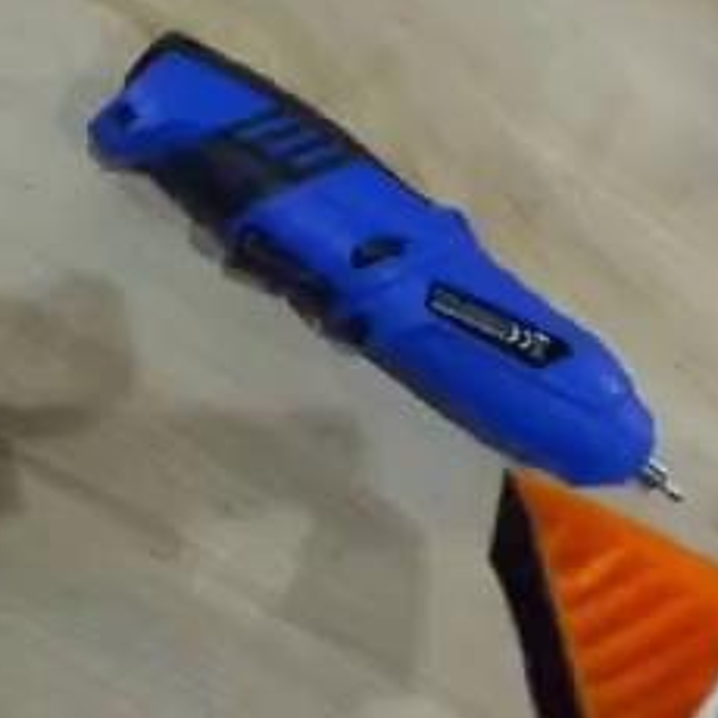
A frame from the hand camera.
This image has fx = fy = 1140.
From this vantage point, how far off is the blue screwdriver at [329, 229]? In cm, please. 32.8 centimeters
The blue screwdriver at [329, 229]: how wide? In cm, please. 4.9 centimeters
